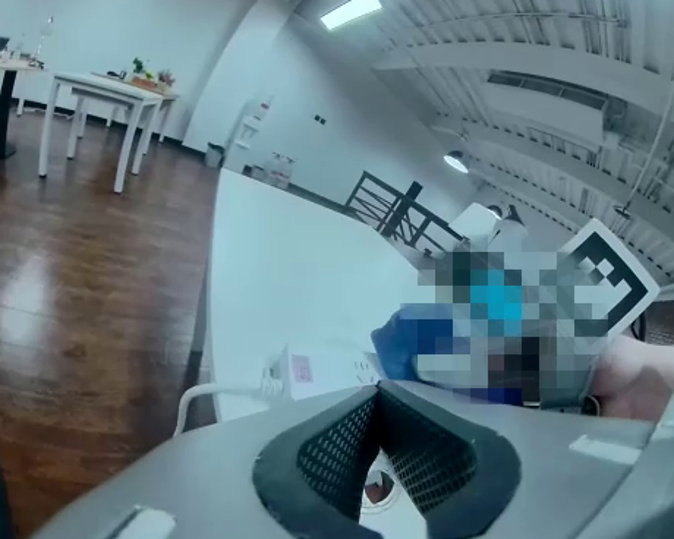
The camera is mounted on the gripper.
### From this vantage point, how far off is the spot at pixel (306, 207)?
61.9 cm

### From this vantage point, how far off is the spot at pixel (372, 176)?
277.8 cm

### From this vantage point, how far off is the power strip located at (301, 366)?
15.3 cm

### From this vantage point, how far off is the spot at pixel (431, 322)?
17.7 cm

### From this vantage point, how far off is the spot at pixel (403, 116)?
349.9 cm

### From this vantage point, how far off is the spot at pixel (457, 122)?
324.2 cm

